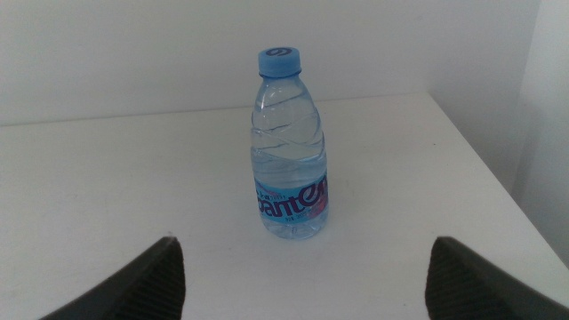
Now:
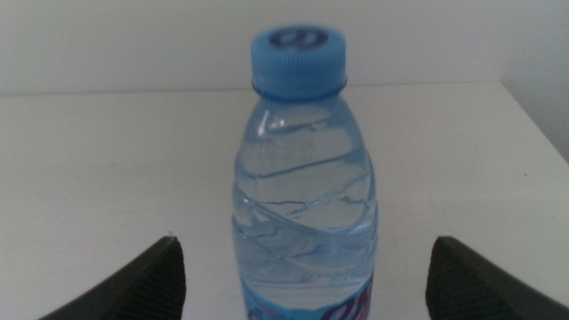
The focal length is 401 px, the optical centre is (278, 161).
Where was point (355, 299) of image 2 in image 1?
[315, 185]
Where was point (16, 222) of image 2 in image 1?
[100, 189]
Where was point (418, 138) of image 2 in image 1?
[366, 128]
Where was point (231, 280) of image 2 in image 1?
[246, 207]
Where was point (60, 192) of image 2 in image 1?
[125, 172]
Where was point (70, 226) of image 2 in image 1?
[137, 188]
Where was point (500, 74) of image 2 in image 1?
[427, 86]
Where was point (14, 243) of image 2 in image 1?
[102, 199]
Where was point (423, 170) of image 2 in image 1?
[368, 146]
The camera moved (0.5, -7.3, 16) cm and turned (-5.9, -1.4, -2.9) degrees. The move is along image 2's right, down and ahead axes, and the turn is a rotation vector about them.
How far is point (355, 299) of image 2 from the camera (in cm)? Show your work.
Same point in image 1: (315, 185)
Lens distortion: small
Without the rotation = (315, 185) rotated by (5.9, 1.4, 2.9) degrees = (325, 146)
Disparity in y = 146 - 299 = -153 px
Pixels from centre = 146 - 161 = -15 px
Depth = (focal length × move down - pixels from centre × move ahead) / disparity = (401 × (-7.3) - (-15) × 16) / (-153) = (-2927.3 - (-240)) / (-153) = -2687.3 / (-153) = 17.6 cm
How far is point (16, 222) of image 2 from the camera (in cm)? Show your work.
Same point in image 1: (100, 189)
Lens distortion: small
Without the rotation = (100, 189) rotated by (5.9, 1.4, 2.9) degrees = (112, 139)
Disparity in x = 112 - 16 = 96 px
Pixels from centre = 112 - 278 = -166 px
Depth = (focal length × move right - pixels from centre × move ahead) / disparity = (401 × 0.5 - (-166) × 16) / 96 = (200.5 - (-2656)) / 96 = 2856.5 / 96 = 29.8 cm
